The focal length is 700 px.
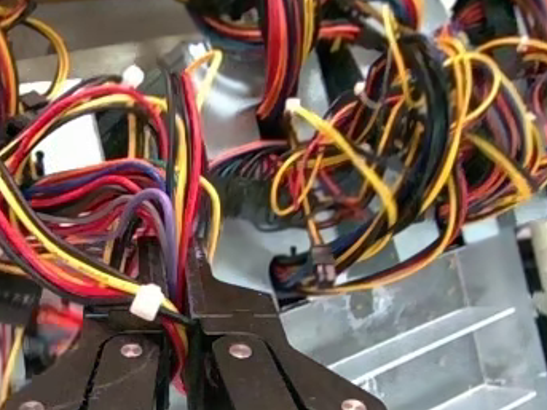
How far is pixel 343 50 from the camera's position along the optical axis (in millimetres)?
402

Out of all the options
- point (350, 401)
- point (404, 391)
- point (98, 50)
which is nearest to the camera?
point (350, 401)

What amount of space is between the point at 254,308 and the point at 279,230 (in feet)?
0.76

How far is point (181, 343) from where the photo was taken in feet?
0.44

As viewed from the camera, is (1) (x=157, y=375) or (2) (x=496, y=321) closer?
(1) (x=157, y=375)

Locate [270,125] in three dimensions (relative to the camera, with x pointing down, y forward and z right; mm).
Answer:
(-41, 374, -3)

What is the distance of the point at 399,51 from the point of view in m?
0.30

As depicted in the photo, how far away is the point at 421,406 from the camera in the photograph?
62.5 cm

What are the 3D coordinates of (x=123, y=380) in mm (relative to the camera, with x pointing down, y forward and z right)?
(28, 108, -24)

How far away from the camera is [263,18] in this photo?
31.3cm

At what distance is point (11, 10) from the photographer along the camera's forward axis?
31.2cm

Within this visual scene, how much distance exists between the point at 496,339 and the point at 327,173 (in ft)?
1.29

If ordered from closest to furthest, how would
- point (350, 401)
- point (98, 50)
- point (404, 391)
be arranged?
point (350, 401) → point (98, 50) → point (404, 391)

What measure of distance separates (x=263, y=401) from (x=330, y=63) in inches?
12.57

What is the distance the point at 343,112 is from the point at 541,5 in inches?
7.35

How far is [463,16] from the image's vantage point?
0.47 meters

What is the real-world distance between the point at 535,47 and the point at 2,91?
0.963 feet

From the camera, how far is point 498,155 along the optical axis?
0.35m

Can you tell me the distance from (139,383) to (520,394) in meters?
0.60

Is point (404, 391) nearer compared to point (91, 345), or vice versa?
point (91, 345)

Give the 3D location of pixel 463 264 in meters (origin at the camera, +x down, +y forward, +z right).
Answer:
(0.053, 0.654, 0.161)

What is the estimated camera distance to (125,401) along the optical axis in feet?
0.34

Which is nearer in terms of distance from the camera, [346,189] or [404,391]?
[346,189]
